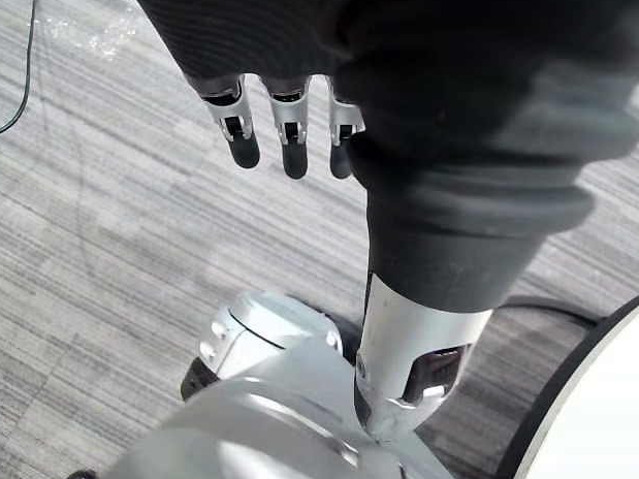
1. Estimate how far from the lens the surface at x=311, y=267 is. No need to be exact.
The camera is 24 inches from the surface at x=311, y=267.
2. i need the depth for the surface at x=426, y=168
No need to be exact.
Depth: 2 inches.
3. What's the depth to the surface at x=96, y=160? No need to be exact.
About 25 inches.
